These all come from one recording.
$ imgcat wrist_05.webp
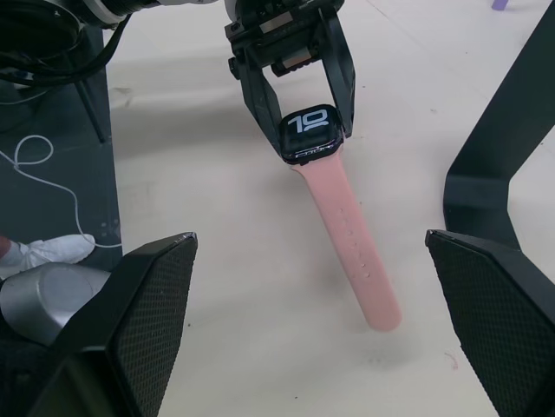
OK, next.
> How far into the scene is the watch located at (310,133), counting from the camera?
181 millimeters.
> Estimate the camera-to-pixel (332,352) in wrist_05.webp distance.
202 millimeters.
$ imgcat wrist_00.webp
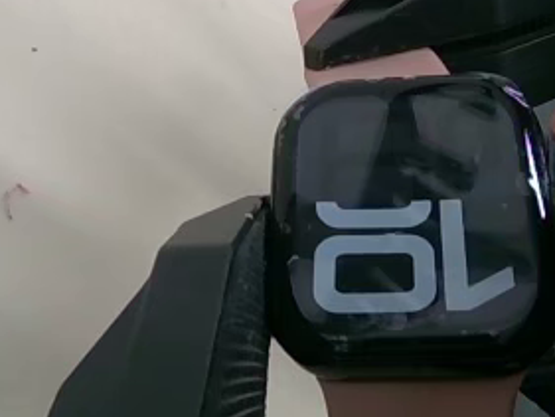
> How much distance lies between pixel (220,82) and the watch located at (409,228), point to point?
213 millimeters.
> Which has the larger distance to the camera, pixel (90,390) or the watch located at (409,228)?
The watch located at (409,228).
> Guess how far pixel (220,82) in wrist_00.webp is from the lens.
294 millimeters.
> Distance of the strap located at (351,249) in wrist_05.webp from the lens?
178 millimeters.
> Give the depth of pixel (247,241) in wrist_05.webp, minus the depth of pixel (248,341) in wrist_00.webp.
168 millimeters.
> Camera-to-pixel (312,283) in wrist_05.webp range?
229 millimeters.
